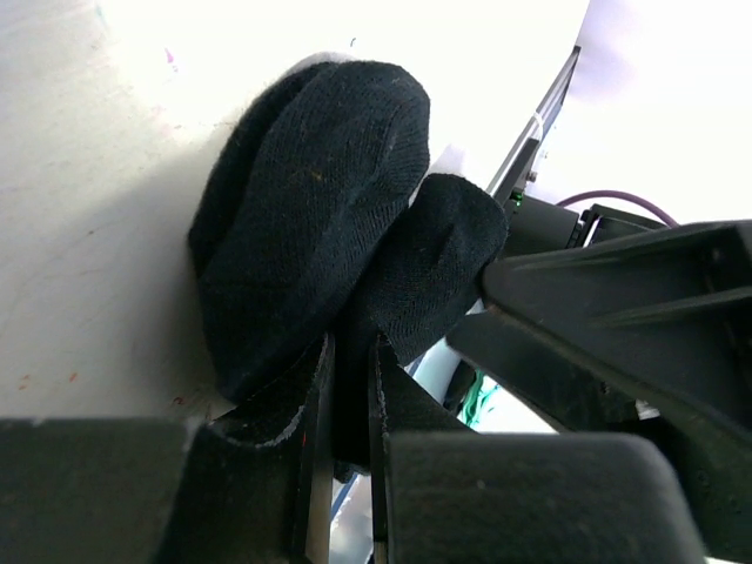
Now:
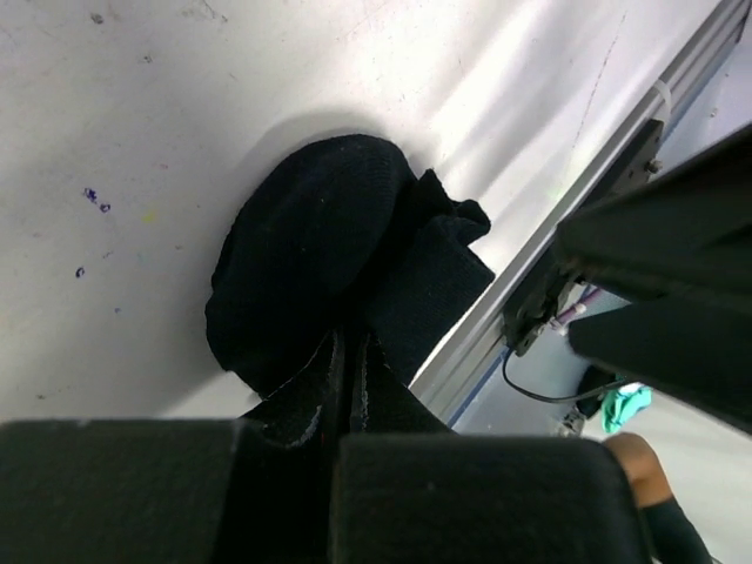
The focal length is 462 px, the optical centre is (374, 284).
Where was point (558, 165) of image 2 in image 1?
[498, 147]
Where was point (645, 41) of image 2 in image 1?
[542, 71]
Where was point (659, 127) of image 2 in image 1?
[537, 145]
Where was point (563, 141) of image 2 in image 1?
[505, 127]
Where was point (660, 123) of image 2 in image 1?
[537, 142]
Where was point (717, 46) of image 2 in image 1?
[555, 101]
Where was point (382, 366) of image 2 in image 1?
on the gripper
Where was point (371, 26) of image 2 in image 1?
out of view
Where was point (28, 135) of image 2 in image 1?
out of view
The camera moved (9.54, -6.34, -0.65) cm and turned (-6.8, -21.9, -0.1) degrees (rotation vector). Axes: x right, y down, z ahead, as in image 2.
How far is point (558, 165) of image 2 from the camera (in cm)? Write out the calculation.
Match in image 1: (498, 147)
Lens distortion: small
With the camera's turn undone = (498, 147) rotated by (6.8, 21.9, 0.1) degrees = (735, 47)
Disparity in x = 735 - 558 = 177 px
Pixels from centre = 735 - 374 = 361 px
Depth = (focal length · move right - pixels from centre · move ahead) / disparity = (462 · 9.54 - 361 · (-0.65)) / 177 = (4407.48 - (-234.65)) / 177 = 4642.13 / 177 = 26.2 cm
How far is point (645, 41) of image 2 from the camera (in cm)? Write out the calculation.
Match in image 1: (542, 71)
Lens distortion: small
With the camera's turn undone = (542, 71) rotated by (6.8, 21.9, 0.1) degrees = (816, -72)
Disparity in x = 816 - 645 = 171 px
Pixels from centre = 816 - 374 = 442 px
Depth = (focal length · move right - pixels from centre · move ahead) / disparity = (462 · 9.54 - 442 · (-0.65)) / 171 = (4407.48 - (-287.3)) / 171 = 4694.78 / 171 = 27.5 cm
